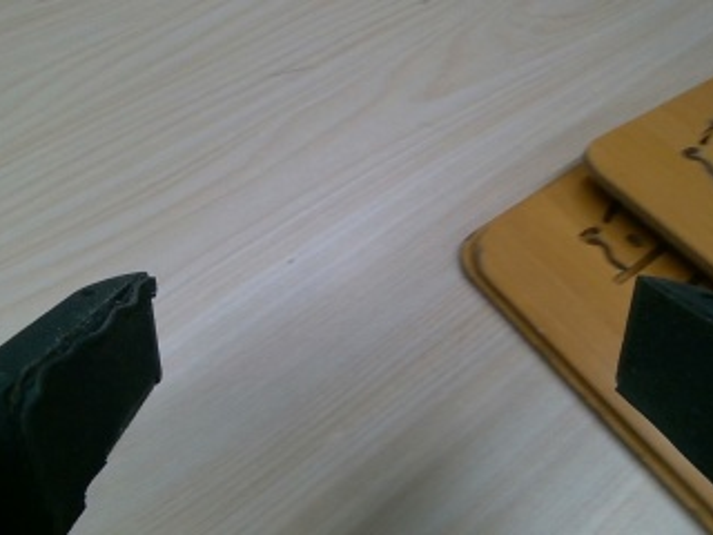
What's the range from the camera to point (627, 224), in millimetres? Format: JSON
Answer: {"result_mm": 187}
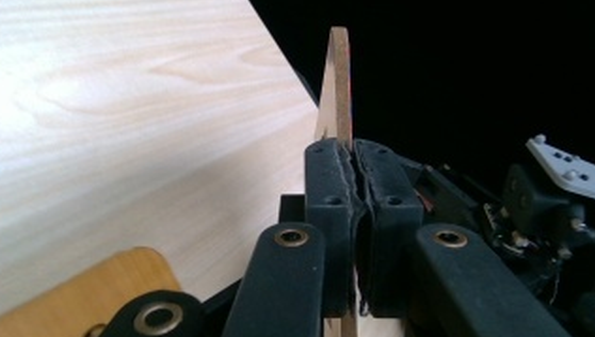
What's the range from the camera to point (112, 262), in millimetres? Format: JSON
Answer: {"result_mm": 192}
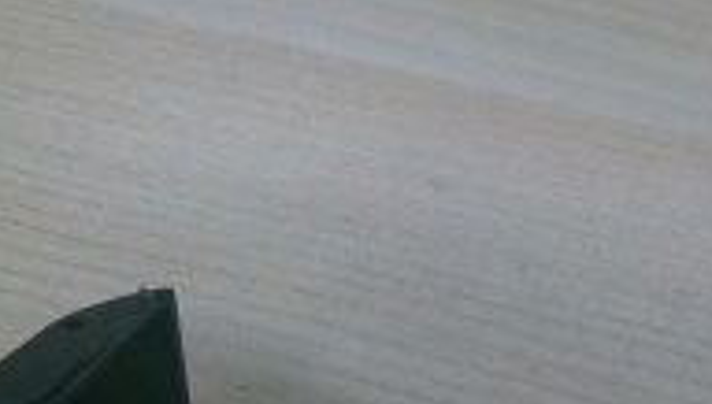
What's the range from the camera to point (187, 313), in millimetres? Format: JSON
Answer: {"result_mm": 112}
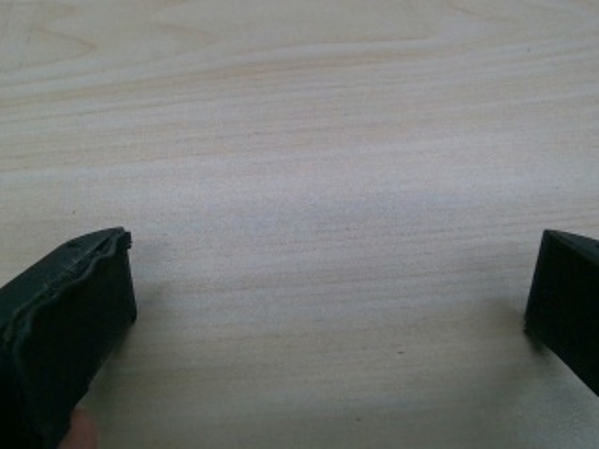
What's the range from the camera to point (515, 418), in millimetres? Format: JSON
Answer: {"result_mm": 92}
